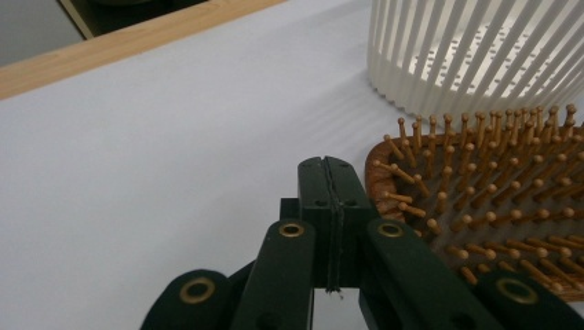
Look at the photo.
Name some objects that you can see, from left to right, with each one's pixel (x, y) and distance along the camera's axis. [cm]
- white plastic basket: [426, 57]; 14.8 cm
- wooden hair brush: [504, 189]; 12.5 cm

